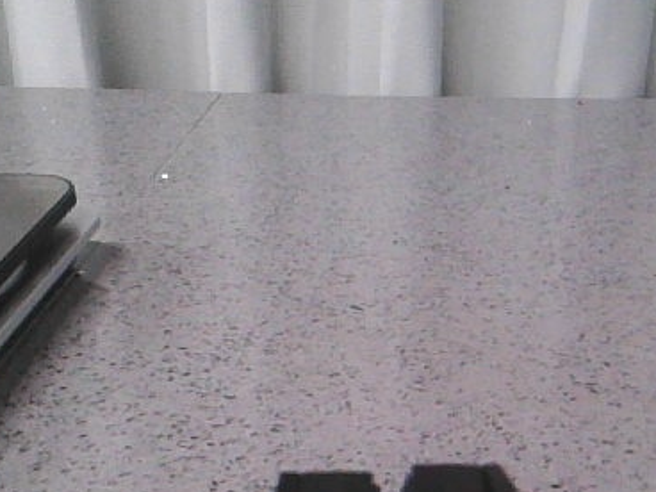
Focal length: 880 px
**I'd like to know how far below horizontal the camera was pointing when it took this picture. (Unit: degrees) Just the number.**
23

